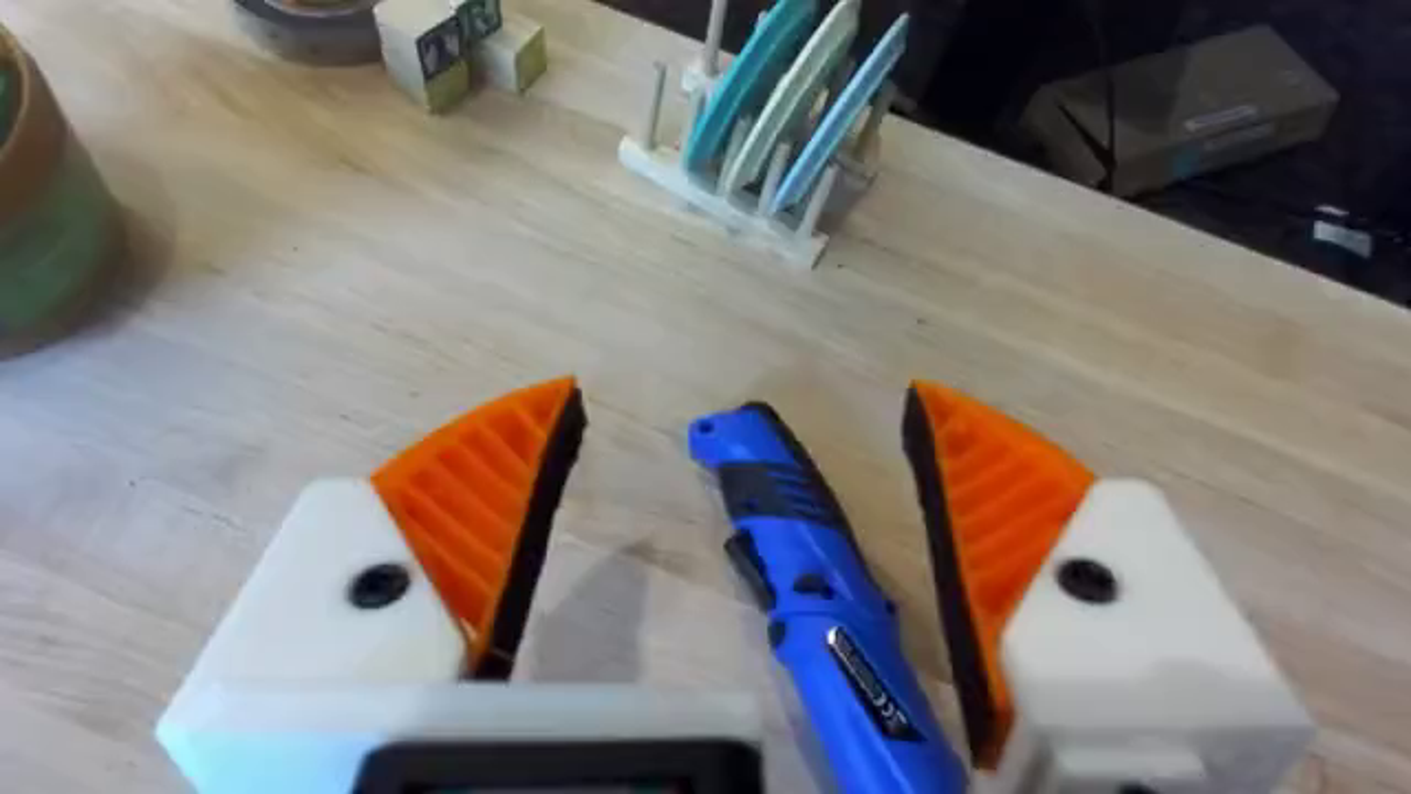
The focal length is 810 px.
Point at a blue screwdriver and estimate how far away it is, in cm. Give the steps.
Pixel: (805, 607)
Opposite edges: (768, 632), (877, 586)
Size in the image = sqrt((877 - 768)^2 + (632 - 586)^2) = 118 px
Physical size ≈ 5.0 cm
Distance from the camera = focal length * physical size / size in the image = 810 * 5.0 / 118 = 34.3 cm
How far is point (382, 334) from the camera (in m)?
0.398
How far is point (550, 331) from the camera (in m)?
0.410
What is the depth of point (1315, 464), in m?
0.437
